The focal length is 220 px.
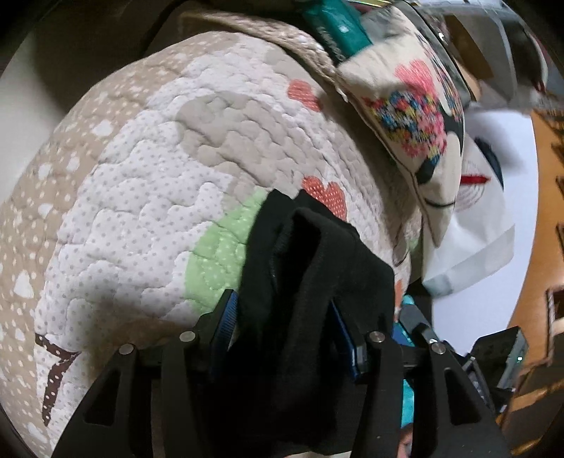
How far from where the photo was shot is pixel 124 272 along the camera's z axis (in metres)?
0.078

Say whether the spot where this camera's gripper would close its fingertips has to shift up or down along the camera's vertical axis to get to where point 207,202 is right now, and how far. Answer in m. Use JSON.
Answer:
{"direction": "up", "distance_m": 0.055}

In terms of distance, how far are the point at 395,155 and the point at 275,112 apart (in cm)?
17.9

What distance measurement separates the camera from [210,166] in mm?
119

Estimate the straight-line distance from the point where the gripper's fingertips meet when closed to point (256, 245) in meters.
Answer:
0.034

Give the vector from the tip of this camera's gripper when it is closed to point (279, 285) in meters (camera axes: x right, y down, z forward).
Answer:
(-0.001, -0.005, 0.002)

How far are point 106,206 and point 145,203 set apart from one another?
2.1 centimetres

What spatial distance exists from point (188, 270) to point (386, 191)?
0.338m

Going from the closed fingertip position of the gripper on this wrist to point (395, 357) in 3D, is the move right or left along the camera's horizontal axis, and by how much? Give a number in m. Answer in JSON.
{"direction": "right", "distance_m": 0.041}

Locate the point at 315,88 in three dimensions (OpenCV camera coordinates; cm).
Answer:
(3.9, -17.2, 20.5)

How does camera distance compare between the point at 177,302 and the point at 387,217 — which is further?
the point at 387,217

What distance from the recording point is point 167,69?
0.105 m

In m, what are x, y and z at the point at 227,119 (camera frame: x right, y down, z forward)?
(-0.037, -0.081, 0.130)

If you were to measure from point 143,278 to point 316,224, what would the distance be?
0.097 meters

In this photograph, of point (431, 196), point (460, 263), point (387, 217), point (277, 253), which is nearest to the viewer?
point (277, 253)

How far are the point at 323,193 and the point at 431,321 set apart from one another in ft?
1.891

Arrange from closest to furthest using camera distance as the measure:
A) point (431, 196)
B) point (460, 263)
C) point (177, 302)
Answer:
point (177, 302)
point (431, 196)
point (460, 263)

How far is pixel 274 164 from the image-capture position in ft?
0.523

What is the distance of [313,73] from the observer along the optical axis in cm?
21.2

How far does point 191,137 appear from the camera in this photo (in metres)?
0.111

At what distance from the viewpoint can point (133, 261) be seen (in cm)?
8.2

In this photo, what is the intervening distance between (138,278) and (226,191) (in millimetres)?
72

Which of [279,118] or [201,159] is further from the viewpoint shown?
[279,118]

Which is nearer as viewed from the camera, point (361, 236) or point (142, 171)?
point (142, 171)

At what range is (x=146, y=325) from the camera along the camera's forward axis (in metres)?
0.080

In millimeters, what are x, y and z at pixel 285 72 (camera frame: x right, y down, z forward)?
(4, -171, 178)

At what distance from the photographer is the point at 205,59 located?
0.401ft
